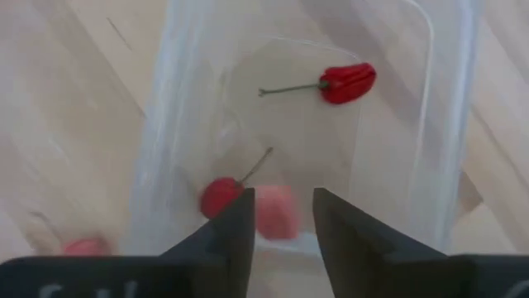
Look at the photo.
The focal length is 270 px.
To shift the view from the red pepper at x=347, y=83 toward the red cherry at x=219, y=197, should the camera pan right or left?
left
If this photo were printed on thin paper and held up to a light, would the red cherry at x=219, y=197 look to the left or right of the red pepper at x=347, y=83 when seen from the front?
left
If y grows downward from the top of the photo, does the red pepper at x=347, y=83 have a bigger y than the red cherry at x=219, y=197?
no
